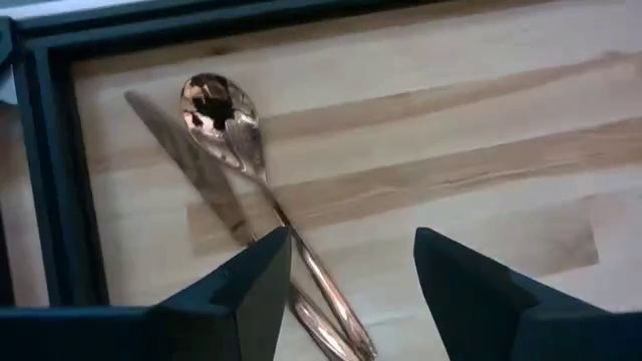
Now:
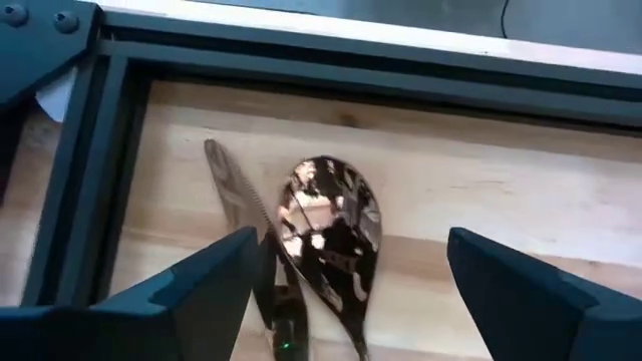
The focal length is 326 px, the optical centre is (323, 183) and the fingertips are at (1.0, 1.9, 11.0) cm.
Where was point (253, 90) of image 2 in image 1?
[144, 50]
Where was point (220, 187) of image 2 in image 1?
[146, 121]
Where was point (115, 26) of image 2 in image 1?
[28, 28]
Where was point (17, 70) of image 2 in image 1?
out of view
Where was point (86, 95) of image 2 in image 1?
[27, 85]
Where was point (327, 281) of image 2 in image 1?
[229, 152]
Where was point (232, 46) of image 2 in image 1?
[121, 19]
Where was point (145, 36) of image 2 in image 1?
[54, 30]
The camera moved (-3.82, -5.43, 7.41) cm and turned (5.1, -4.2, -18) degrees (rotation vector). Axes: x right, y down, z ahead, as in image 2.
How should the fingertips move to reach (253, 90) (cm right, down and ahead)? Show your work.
Match in image 1: (144, 50)
Lens distortion: too large to triangulate
Depth by eye ~ 15.2 cm
Right of the camera = (x - centre x) * depth / focal length = (253 - 323) * 15.2 / 326 = -3.3 cm
Down from the camera = (y - centre y) * depth / focal length = (90 - 183) * 15.2 / 326 = -4.3 cm
From the fingertips = (right, down, depth) - fingertips = (-3.3, -4.3, 15.2) - (1.0, 1.9, 11.0) = (-4.3, -6.2, 4.2) cm
If I closed now, would that point be between the fingertips? no
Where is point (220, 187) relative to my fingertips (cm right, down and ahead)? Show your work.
Match in image 1: (146, 121)
Lens distortion: small
Without the rotation = (146, 121) rotated by (-5.1, 4.2, 18) degrees = (200, 107)
Disparity in y = 107 - 187 = -80 px
Pixels from centre = 107 - 183 = -76 px
Depth = (focal length * move down - pixels from centre * move ahead) / disparity = (326 * (-5.43) - (-76) * 7.41) / (-80) = (-1770.18 - (-563.16)) / (-80) = -1207.02 / (-80) = 15.1 cm
Right of the camera = (x - centre x) * depth / focal length = (220 - 323) * 15.1 / 326 = -4.8 cm
Down from the camera = (y - centre y) * depth / focal length = (187 - 183) * 15.1 / 326 = 0.2 cm
From the fingertips = (right, down, depth) - fingertips = (-4.8, 0.2, 15.1) - (1.0, 1.9, 11.0) = (-5.8, -1.7, 4.1) cm
If I closed now, would that point be between the fingertips? no
